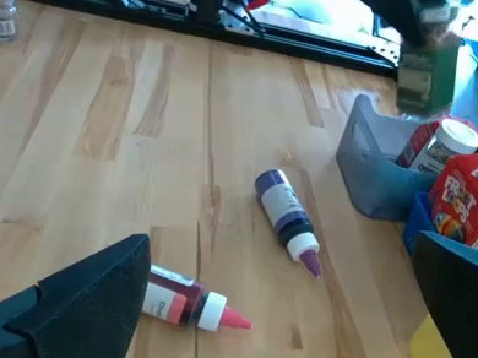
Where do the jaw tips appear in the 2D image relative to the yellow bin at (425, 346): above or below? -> above
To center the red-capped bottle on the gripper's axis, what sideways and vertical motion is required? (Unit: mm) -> left: 63, then down: 124
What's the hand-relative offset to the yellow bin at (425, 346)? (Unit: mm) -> right: 131, then down: 179, then forward: 162
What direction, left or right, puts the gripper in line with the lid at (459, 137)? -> right
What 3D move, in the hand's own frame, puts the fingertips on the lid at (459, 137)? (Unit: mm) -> right: 198, then down: 38, then forward: 299
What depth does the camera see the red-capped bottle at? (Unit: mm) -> 289
